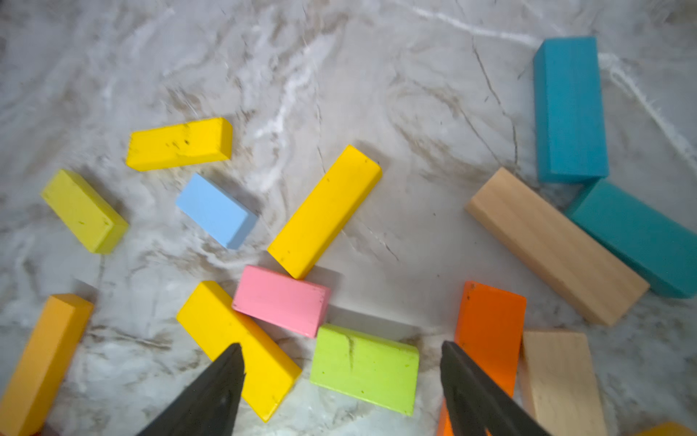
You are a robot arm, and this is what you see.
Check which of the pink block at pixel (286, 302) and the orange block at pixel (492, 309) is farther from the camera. The pink block.
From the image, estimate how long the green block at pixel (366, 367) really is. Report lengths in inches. 2.3 in.
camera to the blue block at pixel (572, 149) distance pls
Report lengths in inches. 5.7 in.
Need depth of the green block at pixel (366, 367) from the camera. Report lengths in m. 0.141 m.
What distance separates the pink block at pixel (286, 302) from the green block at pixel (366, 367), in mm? 60 mm.
